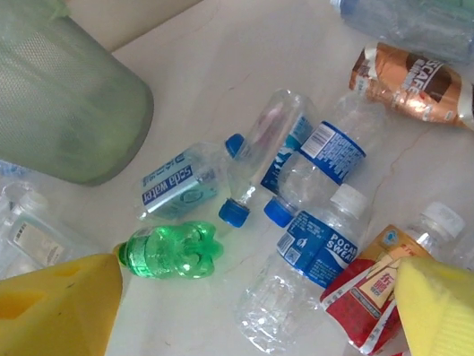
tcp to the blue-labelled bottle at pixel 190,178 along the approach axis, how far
around 28.0 cm

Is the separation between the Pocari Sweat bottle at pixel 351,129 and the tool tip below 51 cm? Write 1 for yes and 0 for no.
1

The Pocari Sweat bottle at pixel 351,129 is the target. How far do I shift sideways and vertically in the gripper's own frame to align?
right: 9.0 cm / down: 6.5 cm

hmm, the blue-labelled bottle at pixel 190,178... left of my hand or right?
left

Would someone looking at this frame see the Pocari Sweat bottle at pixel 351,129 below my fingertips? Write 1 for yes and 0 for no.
0

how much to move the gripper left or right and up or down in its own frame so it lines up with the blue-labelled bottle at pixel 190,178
left: 7.8 cm / down: 14.5 cm

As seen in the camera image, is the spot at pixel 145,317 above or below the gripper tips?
below

